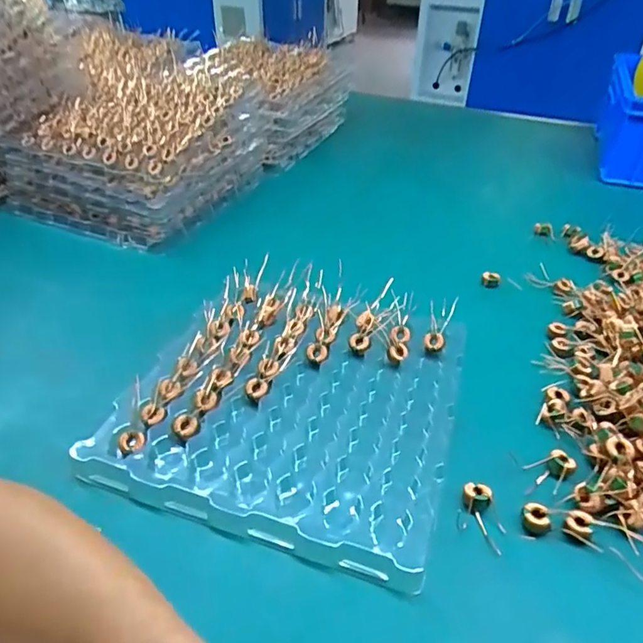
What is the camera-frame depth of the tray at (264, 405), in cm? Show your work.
Edge pixels: (70, 447), (426, 569)
Actual size parallel to the image plane ≈ 36.2 cm
Apparent size = √((426 - 70)² + (569 - 447)²) = 376 px
Focal length ≈ 500 px
Distance = focal length × actual size / apparent size = 500 × 36.2 / 376 = 48.1 cm
